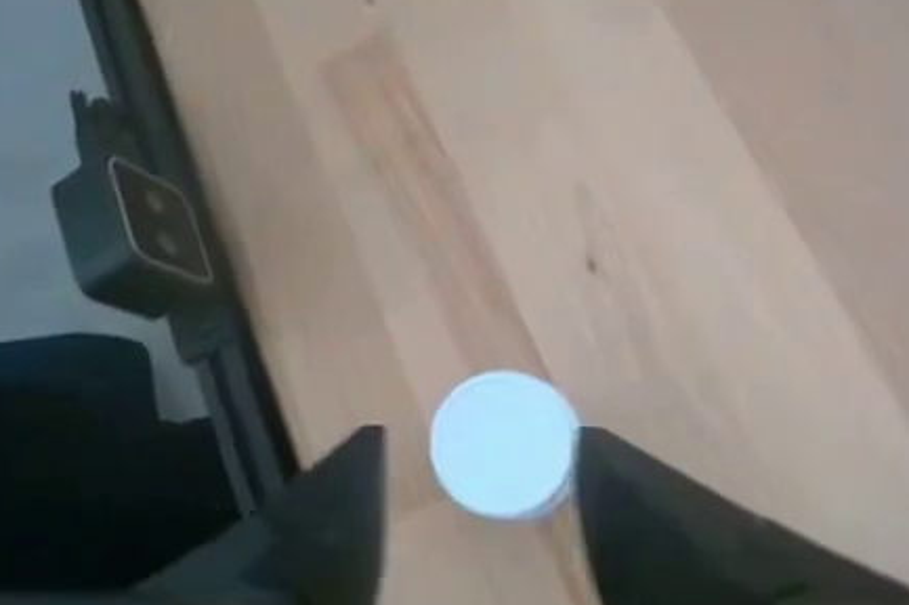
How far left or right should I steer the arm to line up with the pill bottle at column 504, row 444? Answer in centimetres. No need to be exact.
1 centimetre to the right
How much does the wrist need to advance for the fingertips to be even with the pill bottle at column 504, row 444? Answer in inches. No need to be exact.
2 inches
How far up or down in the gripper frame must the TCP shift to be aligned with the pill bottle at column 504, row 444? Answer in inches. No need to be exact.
1 inch down
